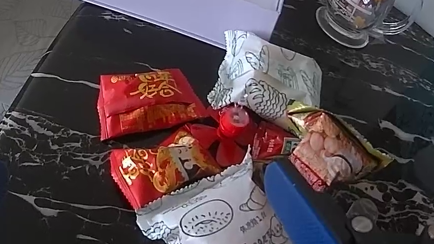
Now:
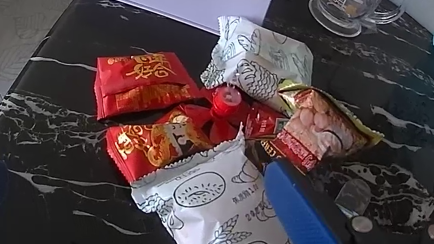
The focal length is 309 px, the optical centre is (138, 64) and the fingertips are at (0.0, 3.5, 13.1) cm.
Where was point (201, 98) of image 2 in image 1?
[207, 117]
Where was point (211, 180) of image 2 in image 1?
[218, 208]
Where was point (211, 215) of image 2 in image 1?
out of view
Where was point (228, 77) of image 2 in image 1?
[236, 97]
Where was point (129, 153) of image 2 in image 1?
[134, 178]
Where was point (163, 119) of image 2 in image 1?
[168, 139]
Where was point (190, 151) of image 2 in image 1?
[197, 176]
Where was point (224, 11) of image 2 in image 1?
[230, 25]
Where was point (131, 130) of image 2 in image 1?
[136, 154]
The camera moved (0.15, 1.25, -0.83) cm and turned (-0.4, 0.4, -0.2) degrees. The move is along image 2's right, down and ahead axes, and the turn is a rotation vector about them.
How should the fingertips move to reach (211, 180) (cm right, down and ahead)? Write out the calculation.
Same point in image 1: (218, 208)
Lens distortion: too large to triangulate
Depth ≈ 15.6 cm
Right of the camera ≈ 4.0 cm
Down from the camera ≈ 6.3 cm
From the fingertips = (right, down, depth) - fingertips = (4.0, 6.3, 15.6) - (0.0, 3.5, 13.1) = (4.0, 2.8, 2.5) cm
If I closed now, would that point be between the fingertips? no
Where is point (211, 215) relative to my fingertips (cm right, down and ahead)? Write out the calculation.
Same point in image 1: out of view, so can't triangulate
Depth ≈ 14.0 cm
Right of the camera ≈ 3.7 cm
Down from the camera ≈ 7.6 cm
From the fingertips = (right, down, depth) - fingertips = (3.7, 7.6, 14.0) - (0.0, 3.5, 13.1) = (3.7, 4.1, 0.9) cm
If I closed now, would that point be between the fingertips? no
